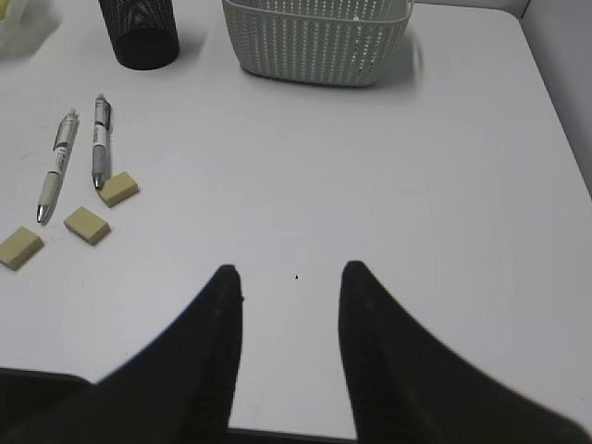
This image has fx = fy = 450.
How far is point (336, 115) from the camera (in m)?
0.491
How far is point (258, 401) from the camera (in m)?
0.309
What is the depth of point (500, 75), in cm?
54.5
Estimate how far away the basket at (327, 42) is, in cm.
47.7
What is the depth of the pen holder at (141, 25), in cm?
48.4
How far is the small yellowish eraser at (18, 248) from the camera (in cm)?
35.7
